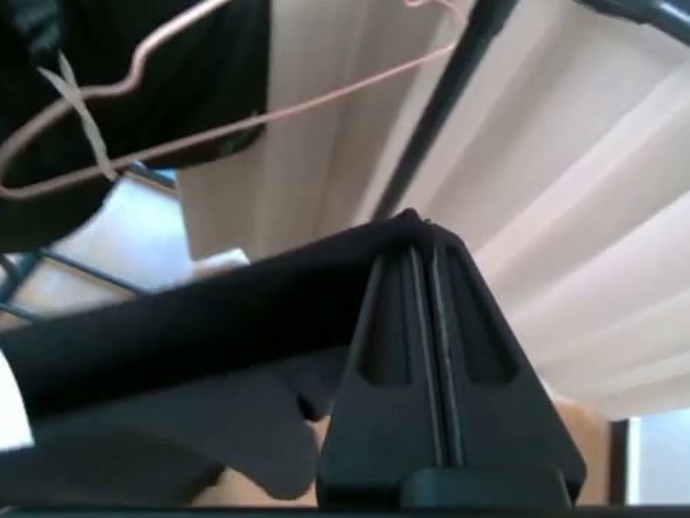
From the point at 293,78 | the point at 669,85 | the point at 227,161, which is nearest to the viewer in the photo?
the point at 669,85

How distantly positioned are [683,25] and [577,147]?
44.4cm

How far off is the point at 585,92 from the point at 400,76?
0.24 metres

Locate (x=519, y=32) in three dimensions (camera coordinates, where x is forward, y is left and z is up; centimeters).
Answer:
(52.6, -20.4, 26.5)

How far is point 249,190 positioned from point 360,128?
1.268ft

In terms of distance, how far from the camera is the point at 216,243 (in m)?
1.34

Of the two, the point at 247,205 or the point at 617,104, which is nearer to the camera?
the point at 617,104

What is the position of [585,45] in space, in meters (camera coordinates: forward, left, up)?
(0.507, -0.275, 0.244)

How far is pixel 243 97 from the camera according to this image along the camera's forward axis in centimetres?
66.8

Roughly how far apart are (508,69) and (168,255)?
1.02 metres

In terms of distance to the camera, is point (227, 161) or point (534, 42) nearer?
point (534, 42)

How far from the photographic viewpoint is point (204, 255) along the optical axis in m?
1.38

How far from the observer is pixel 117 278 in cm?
124.4

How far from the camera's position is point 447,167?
2.520ft

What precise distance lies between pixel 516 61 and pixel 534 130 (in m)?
0.12

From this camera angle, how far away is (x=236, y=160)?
0.95m

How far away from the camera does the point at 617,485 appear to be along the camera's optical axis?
1.15 m

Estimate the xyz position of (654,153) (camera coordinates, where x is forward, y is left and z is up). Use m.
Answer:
(0.588, -0.415, 0.142)

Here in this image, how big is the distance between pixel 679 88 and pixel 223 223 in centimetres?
101.1

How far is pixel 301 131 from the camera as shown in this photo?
806mm

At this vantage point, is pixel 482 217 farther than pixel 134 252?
No

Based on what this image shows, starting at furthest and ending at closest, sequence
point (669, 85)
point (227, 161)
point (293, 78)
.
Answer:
point (227, 161) > point (293, 78) > point (669, 85)

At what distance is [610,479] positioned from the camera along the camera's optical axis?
3.868ft
